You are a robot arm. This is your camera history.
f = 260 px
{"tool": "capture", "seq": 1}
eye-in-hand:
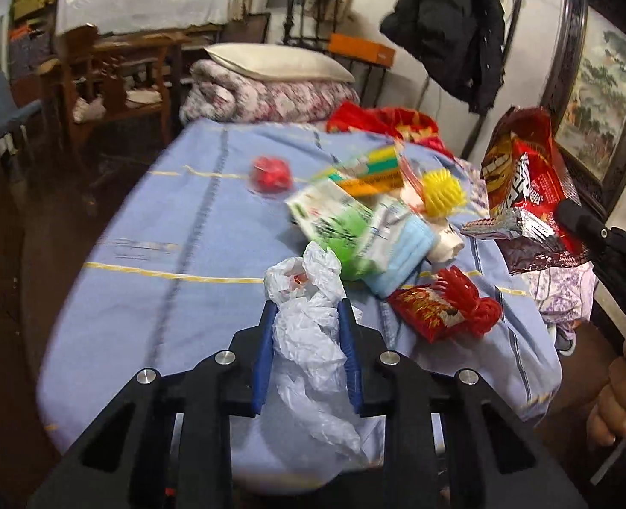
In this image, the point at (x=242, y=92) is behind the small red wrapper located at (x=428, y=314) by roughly 620 mm.
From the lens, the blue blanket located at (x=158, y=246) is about 209 mm away.
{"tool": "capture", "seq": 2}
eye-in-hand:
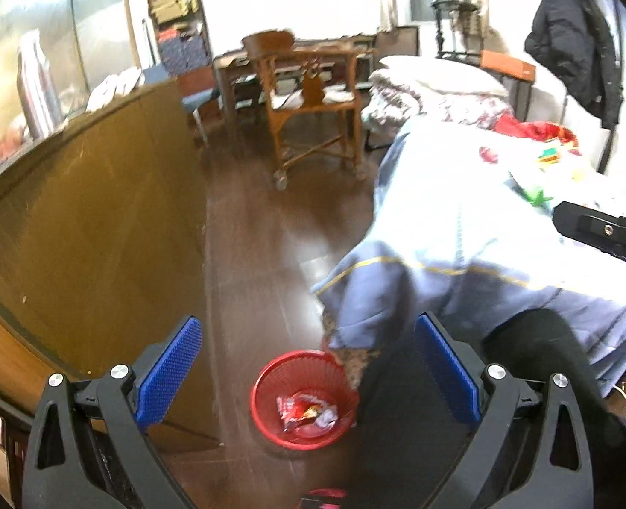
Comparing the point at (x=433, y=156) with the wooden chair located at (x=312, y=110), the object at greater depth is the wooden chair located at (x=312, y=110).
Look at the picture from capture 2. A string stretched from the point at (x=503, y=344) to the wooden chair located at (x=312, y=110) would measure 1134 mm.
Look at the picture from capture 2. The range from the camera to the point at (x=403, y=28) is 1921 mm.
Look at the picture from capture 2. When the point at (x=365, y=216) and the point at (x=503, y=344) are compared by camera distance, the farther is the point at (x=365, y=216).
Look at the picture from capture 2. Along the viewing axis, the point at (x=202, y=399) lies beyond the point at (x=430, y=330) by 405 mm.
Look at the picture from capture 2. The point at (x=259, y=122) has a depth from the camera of 2336 mm.
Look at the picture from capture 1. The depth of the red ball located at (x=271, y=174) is 276 mm.
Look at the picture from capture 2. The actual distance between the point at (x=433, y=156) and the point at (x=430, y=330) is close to 422 mm.
